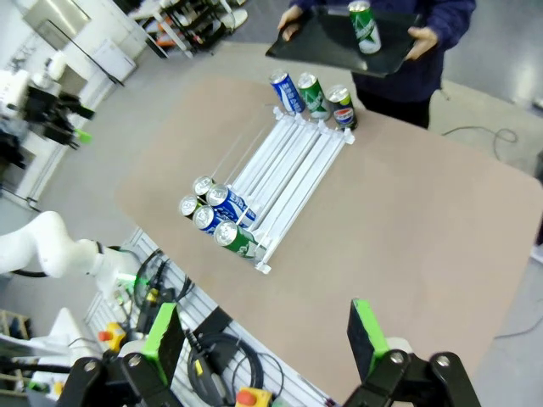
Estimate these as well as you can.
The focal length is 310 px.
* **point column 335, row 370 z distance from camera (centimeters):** 52.6
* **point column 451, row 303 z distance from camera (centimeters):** 48.5
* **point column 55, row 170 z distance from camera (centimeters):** 363.5
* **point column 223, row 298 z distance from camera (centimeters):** 68.9
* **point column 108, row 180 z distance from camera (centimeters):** 277.9
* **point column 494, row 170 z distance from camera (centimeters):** 53.3
